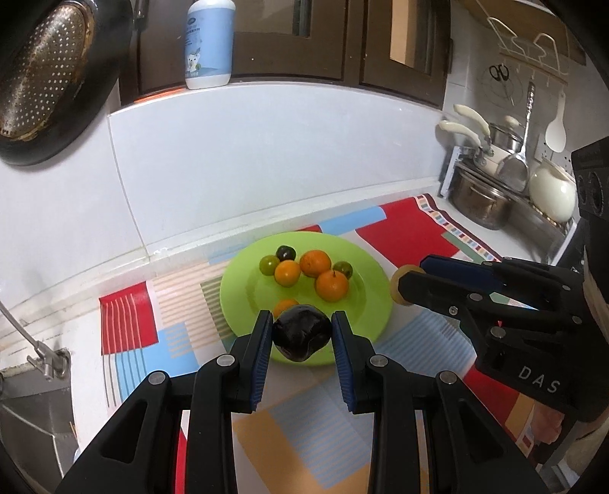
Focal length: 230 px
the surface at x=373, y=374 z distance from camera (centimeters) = 7.3
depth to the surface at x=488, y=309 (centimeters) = 8.0
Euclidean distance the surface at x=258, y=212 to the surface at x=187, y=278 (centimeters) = 14.4
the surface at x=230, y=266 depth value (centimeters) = 30.9
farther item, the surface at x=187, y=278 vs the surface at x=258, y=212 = surface at x=258, y=212
